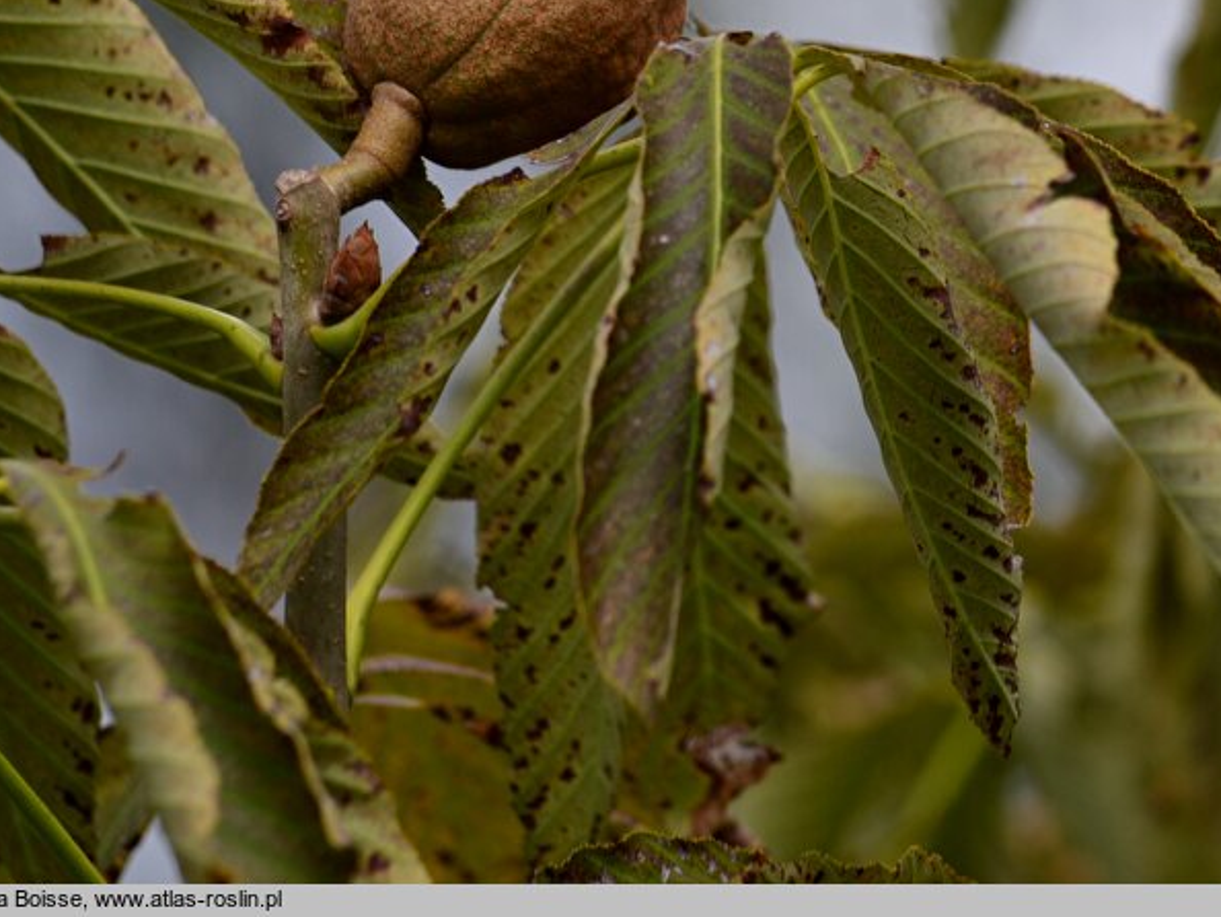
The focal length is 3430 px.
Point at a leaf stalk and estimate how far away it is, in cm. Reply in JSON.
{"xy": [5, 776], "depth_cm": 43.2}
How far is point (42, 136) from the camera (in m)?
0.484
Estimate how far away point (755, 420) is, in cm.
47.8
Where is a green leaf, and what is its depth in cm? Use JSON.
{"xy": [545, 515], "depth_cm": 45.7}
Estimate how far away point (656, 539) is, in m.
0.383
